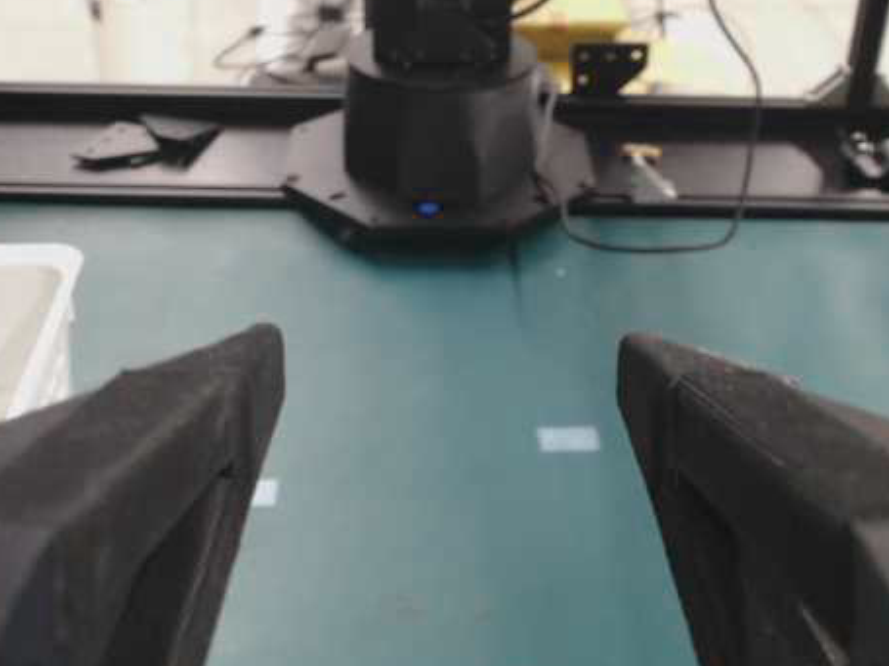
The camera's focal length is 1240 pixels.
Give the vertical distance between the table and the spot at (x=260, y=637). 0 mm
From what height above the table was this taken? 377 mm
